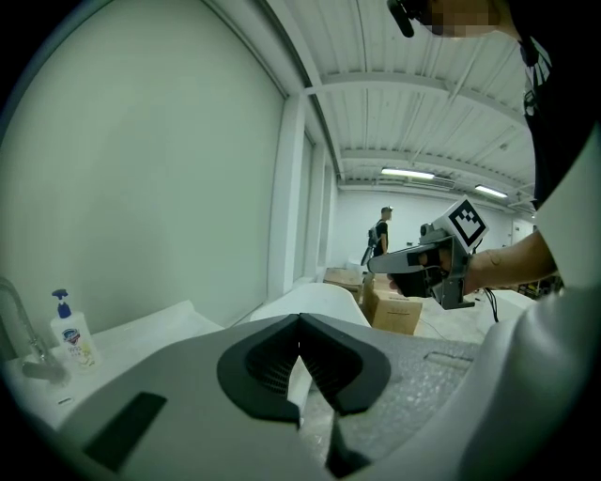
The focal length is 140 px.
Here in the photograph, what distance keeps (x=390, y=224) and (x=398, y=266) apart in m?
4.385

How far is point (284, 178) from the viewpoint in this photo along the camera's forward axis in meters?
1.199

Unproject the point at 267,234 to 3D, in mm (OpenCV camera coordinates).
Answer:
(-286, -75, 1227)

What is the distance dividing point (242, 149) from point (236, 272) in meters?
0.832

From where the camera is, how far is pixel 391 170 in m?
2.563

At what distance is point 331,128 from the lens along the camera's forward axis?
5.860 feet

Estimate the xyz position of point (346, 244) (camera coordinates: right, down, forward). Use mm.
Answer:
(1420, 55, 4146)

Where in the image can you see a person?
(380, 235)

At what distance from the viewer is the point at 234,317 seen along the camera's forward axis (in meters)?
0.884

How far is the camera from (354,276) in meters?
1.997

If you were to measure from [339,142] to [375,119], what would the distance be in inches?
31.54

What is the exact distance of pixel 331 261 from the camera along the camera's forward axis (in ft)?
14.061

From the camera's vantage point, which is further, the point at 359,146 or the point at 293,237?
the point at 359,146

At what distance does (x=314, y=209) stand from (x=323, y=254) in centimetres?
115.9

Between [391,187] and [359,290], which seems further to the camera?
[391,187]

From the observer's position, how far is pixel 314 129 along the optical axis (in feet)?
5.718

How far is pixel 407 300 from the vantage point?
1367mm

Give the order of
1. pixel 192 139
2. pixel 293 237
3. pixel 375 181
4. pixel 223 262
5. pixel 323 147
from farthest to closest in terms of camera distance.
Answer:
pixel 375 181, pixel 323 147, pixel 293 237, pixel 223 262, pixel 192 139
